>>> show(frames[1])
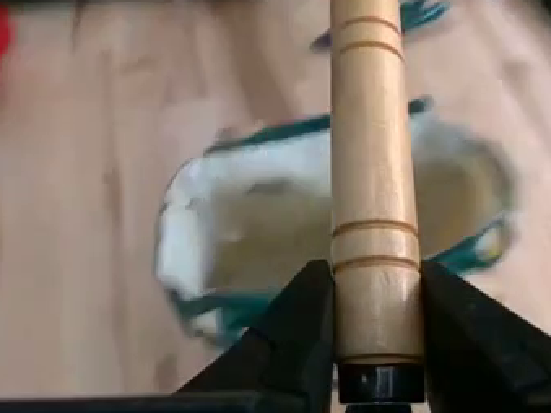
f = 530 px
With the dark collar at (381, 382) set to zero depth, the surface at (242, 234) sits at 28.1 centimeters.
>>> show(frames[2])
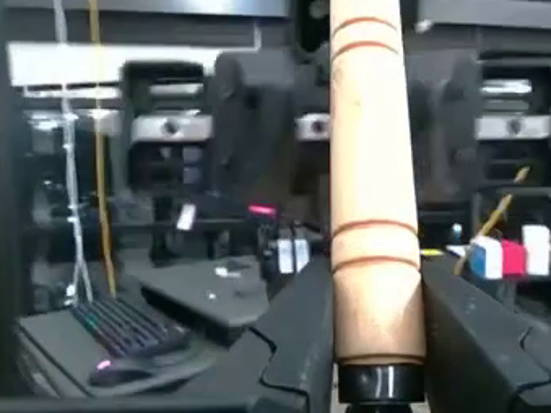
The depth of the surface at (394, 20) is 12.1 centimeters.
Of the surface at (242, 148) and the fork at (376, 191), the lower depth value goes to the fork at (376, 191).
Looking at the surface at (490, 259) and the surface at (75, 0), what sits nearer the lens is the surface at (490, 259).
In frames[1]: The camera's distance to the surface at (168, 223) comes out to 29.0 centimeters.
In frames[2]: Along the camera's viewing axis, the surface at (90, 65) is 355.0 centimeters out.
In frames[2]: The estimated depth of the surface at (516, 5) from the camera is 356.0 centimeters.
